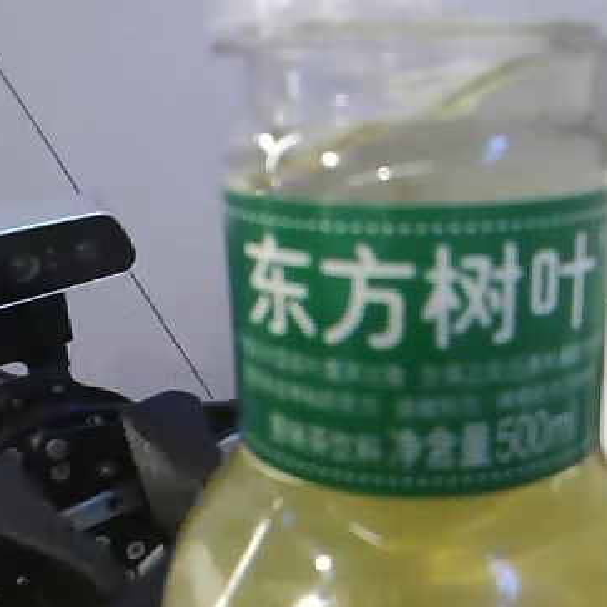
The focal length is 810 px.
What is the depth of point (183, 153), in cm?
105.7
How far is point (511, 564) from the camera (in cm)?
7.6
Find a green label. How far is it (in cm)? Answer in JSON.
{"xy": [421, 341], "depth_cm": 7.1}
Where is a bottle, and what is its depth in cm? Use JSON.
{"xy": [421, 602], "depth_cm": 7.4}
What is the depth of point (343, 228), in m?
0.07
